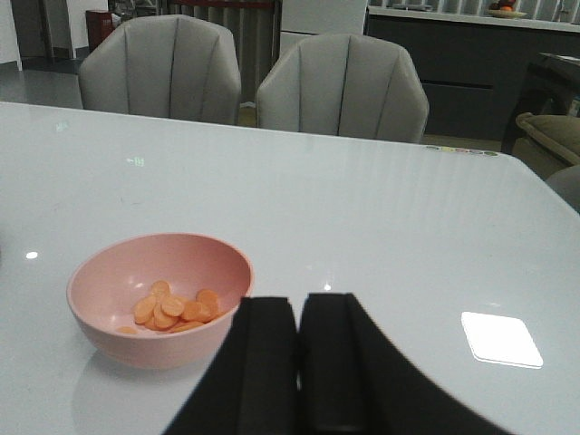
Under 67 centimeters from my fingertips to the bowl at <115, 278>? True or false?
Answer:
True
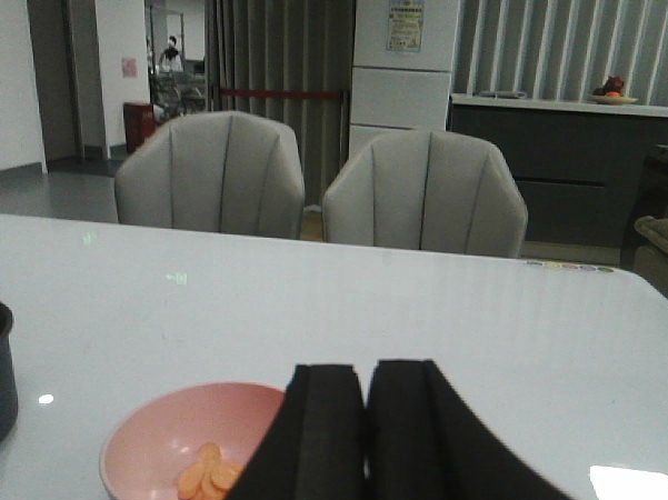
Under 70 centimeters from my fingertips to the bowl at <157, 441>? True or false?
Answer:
True
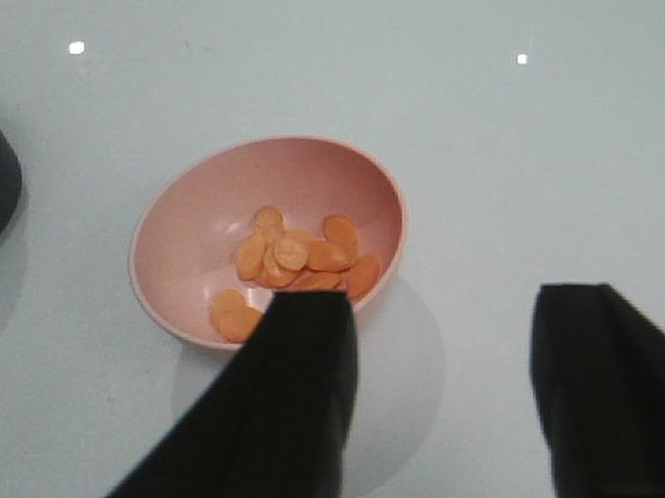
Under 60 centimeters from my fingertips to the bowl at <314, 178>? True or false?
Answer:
True
